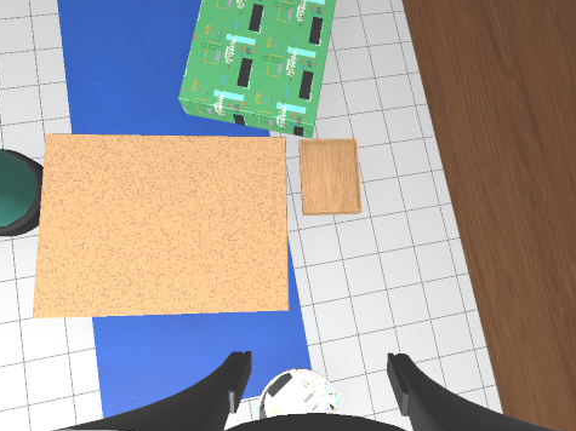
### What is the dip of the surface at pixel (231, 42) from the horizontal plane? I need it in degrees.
0

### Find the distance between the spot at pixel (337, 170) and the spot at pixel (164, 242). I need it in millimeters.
210

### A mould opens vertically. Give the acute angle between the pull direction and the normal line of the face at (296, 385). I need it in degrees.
0

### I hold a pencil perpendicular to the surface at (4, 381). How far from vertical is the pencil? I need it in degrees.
0

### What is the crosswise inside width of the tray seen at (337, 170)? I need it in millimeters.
64

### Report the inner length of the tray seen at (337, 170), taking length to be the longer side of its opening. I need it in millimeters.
83

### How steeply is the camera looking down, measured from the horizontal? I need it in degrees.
77

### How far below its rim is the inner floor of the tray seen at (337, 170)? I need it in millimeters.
13

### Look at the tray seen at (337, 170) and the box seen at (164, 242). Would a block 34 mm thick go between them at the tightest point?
No.

